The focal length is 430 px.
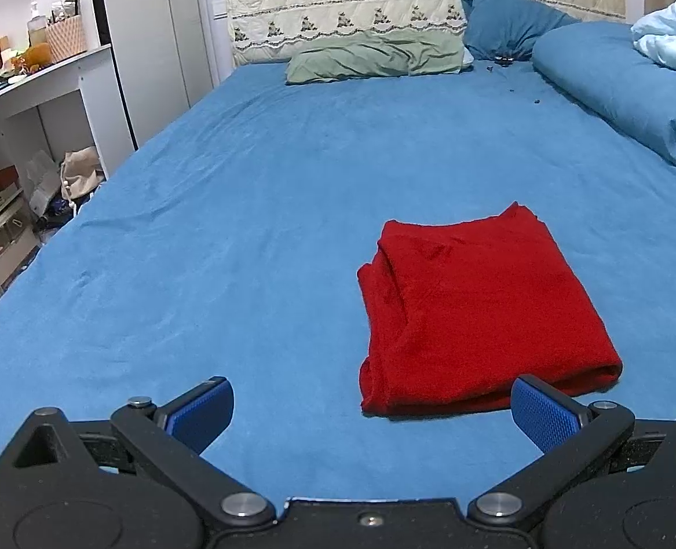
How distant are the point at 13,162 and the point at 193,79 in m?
0.869

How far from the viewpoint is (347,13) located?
1.545 m

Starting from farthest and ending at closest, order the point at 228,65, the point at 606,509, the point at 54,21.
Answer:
the point at 228,65 > the point at 54,21 > the point at 606,509

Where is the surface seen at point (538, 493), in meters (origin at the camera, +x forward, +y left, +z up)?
(0.060, -0.033, -0.037)

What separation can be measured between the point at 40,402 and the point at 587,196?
0.804 m

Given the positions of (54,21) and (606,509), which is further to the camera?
(54,21)

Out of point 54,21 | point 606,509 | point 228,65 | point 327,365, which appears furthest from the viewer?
point 228,65

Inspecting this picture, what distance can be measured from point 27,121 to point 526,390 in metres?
1.478

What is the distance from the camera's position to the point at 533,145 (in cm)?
77.4

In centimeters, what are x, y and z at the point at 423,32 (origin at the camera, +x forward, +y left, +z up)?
(137.1, -29.7, 88.9)

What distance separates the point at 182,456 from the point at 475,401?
0.305 meters

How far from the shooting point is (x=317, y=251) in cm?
54.8

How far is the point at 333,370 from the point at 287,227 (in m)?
0.273

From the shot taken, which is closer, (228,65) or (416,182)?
(416,182)

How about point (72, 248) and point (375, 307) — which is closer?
point (375, 307)

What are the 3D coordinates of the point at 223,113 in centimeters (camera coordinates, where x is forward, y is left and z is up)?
(111.8, 32.4, 44.8)

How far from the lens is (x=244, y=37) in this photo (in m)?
1.635

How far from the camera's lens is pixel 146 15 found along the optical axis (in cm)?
121.5

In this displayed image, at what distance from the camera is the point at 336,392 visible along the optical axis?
0.368 metres

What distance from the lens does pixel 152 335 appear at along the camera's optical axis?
0.456m

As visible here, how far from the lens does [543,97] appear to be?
3.421ft

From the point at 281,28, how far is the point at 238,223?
137.1 cm

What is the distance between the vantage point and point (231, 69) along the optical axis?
1801mm
